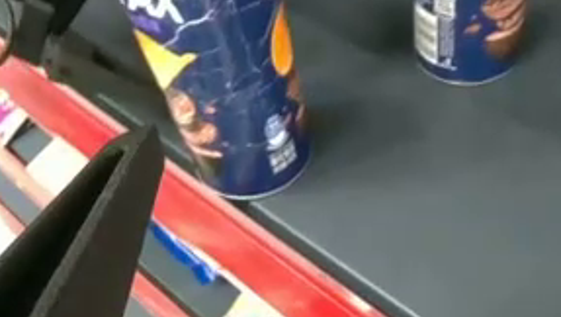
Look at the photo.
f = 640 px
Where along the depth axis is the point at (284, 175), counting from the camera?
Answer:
The point at (284, 175) sits about 333 mm away.
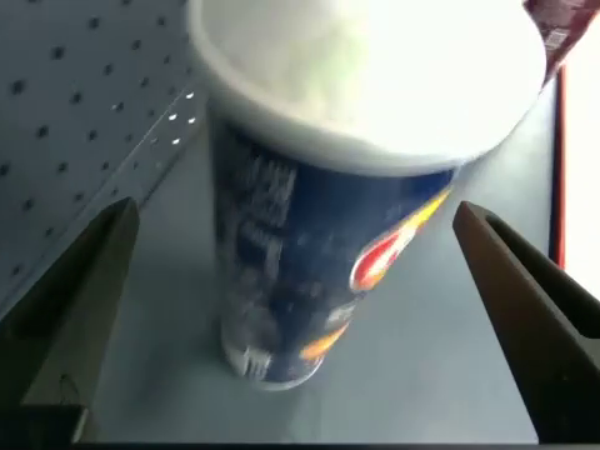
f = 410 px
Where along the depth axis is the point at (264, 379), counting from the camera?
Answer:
The point at (264, 379) sits about 215 mm away.
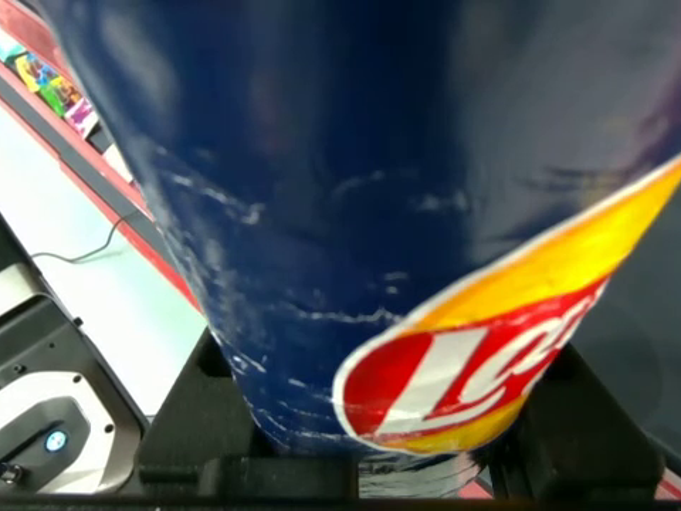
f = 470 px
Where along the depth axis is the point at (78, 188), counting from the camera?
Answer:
The point at (78, 188) sits about 1508 mm away.
